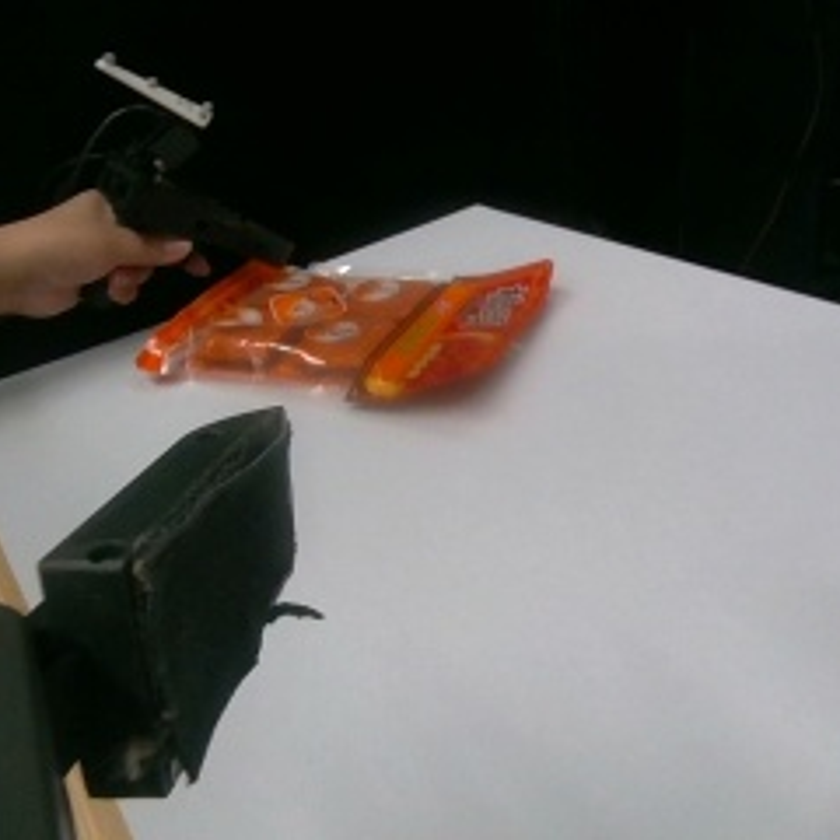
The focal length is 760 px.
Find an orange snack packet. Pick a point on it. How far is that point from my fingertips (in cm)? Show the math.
Where the fingertips would meet: at (566, 463), depth: about 11.2 cm
Orange snack packet: at (386, 337), depth: about 51.1 cm
Ahead = object depth - fingertip depth = 51.1 - 11.2 = 39.9 cm
Right of the fingertips: about -8.9 cm
Down from the fingertips: about -6.1 cm
Total distance = sqrt(ahead^2 + right^2 + down^2) = sqrt(39.9^2 + (-8.9)^2 + (-6.1)^2) = 41.3 cm
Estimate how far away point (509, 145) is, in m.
1.659
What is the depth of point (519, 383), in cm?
47.9
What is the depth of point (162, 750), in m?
0.069
